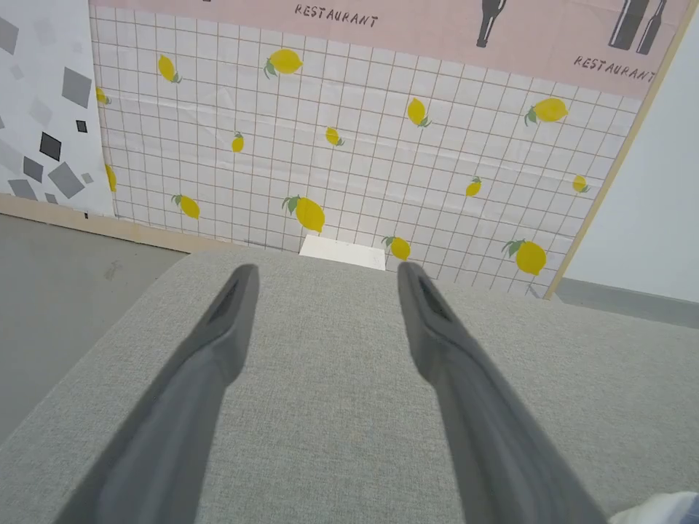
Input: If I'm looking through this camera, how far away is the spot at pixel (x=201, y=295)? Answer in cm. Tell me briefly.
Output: The spot at pixel (x=201, y=295) is at a depth of 34.7 centimetres.
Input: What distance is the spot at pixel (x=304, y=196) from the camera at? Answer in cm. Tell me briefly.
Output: From where the picture was taken, the spot at pixel (x=304, y=196) is about 87.6 centimetres away.
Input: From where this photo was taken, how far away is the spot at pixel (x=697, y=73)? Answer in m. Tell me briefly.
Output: The depth of the spot at pixel (x=697, y=73) is 0.866 metres.
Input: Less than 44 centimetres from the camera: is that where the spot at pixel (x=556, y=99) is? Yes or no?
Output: No.
